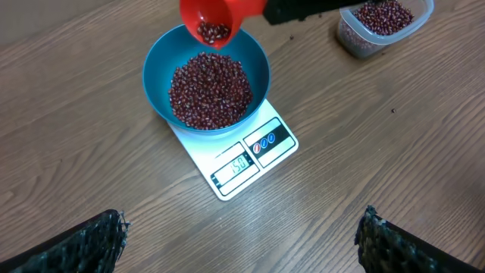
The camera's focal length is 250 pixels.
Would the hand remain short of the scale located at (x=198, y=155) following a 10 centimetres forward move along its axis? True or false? True.
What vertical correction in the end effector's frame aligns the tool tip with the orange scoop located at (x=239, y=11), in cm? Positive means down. -7.7
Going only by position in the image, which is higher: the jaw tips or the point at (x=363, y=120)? The point at (x=363, y=120).
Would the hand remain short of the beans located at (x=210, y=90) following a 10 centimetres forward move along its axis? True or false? True.
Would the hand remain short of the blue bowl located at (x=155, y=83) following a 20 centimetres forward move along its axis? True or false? True.
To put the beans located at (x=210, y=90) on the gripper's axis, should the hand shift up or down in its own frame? down
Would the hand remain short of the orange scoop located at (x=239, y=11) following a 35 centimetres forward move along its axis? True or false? False.
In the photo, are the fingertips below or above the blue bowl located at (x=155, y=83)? Below.
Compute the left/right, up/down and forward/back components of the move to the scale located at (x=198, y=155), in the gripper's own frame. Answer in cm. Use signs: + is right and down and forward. (-6.7, 11.5, 25.1)
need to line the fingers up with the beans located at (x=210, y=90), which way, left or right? left
